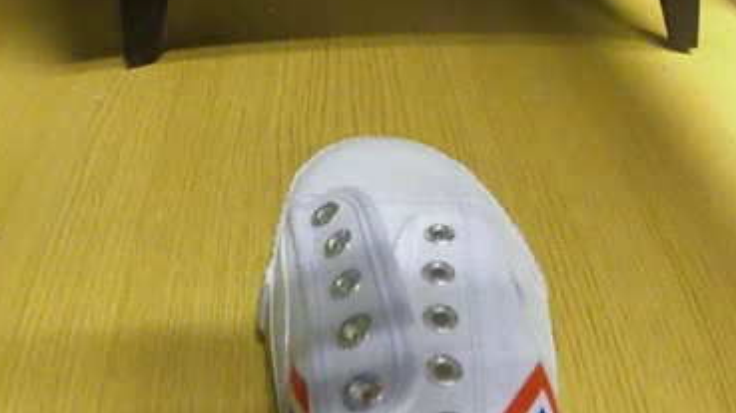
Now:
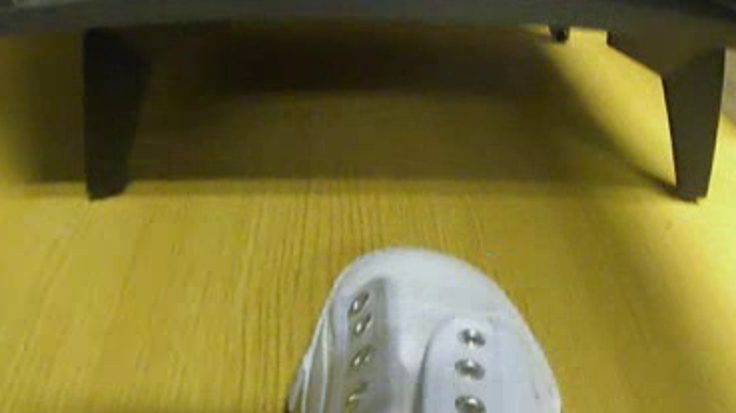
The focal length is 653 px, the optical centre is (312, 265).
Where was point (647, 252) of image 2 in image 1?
[649, 95]
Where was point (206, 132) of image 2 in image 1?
[231, 11]
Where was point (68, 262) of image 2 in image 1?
[115, 120]
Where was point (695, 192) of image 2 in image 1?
[686, 43]
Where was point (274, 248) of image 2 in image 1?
[302, 94]
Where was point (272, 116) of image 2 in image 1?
out of view
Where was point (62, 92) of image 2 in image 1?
out of view
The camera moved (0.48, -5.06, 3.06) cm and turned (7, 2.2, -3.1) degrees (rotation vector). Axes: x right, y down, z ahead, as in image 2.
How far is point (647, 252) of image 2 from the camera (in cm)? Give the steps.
Same point in image 1: (649, 95)
Lens distortion: too large to triangulate
Depth by eye ≈ 29.5 cm
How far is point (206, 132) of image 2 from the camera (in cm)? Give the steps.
Same point in image 1: (231, 11)
Lens distortion: too large to triangulate
Depth by eye ≈ 37.1 cm
